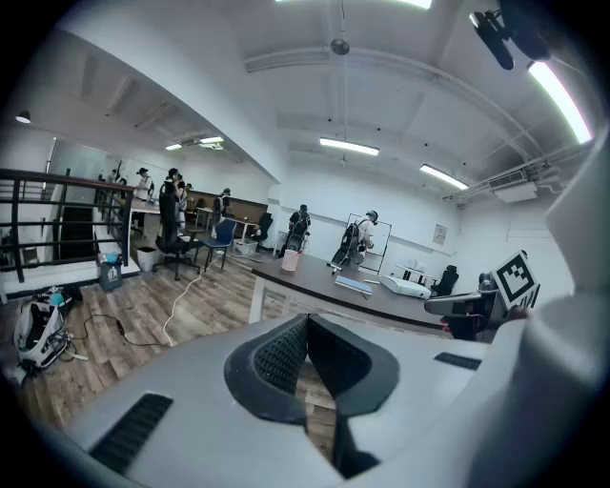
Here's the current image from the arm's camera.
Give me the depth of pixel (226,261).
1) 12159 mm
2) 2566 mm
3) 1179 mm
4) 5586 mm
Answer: 2
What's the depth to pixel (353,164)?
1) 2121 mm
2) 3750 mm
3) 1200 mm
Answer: 2
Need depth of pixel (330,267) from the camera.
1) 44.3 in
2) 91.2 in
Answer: 1
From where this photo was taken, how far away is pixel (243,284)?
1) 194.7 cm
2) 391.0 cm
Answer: 1
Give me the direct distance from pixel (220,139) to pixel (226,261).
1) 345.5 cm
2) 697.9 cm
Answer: 1
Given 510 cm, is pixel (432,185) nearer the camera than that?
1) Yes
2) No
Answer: 1
